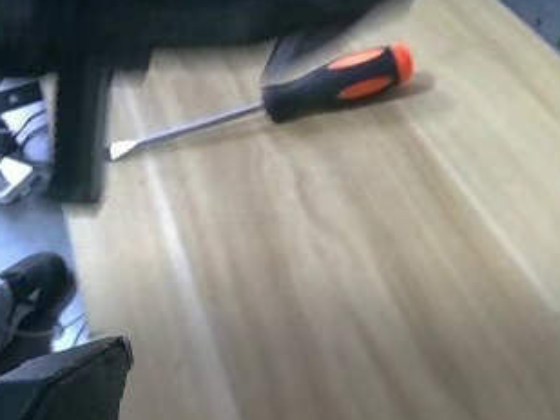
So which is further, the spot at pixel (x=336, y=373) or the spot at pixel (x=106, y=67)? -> spot at pixel (x=336, y=373)
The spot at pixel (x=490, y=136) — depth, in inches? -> 14.7
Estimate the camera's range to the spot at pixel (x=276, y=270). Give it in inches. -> 13.1
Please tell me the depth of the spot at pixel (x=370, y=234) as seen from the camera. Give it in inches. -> 13.3
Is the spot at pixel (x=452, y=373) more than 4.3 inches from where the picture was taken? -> yes
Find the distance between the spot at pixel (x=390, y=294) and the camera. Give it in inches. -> 12.1
